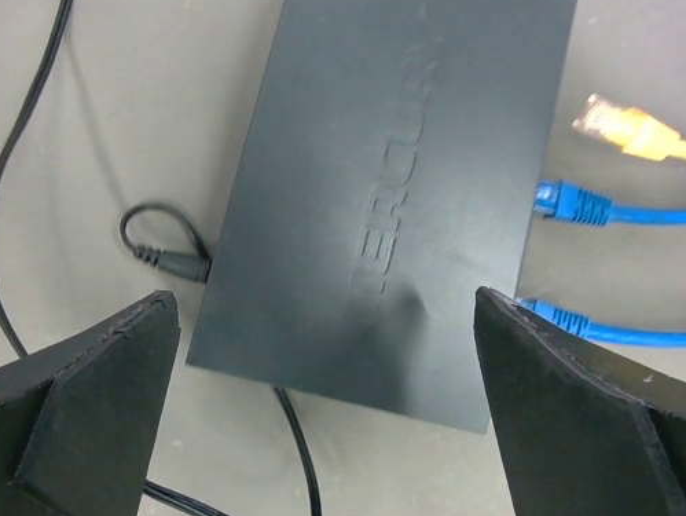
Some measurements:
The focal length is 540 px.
The spot at (193, 505) has a depth from the camera of 0.19 metres.
The range from the camera to the spot at (303, 88) is 0.17 metres.
The Euclidean distance from the spot at (204, 223) to the spot at (299, 248) measures 0.04 metres.
Along the optical axis, the spot at (655, 145) is offset behind the spot at (646, 374) by 0.10 metres.
